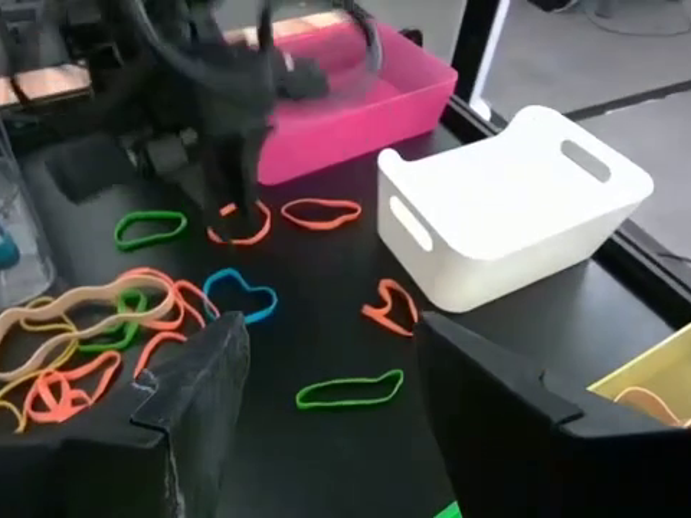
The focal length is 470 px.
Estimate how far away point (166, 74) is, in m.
0.256
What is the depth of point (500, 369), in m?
0.076
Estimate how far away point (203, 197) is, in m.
0.314
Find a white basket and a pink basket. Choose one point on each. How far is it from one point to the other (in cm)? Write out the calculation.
White basket: at (495, 213), depth: about 45.6 cm
Pink basket: at (330, 130), depth: about 47.5 cm
Gap across the image: about 18.2 cm
Depth gap = 47.5 - 45.6 = 1.9 cm
Distance = sqrt(gap across the image^2 + depth gap^2) = sqrt(18.2^2 + 1.9^2) = 18.3 cm
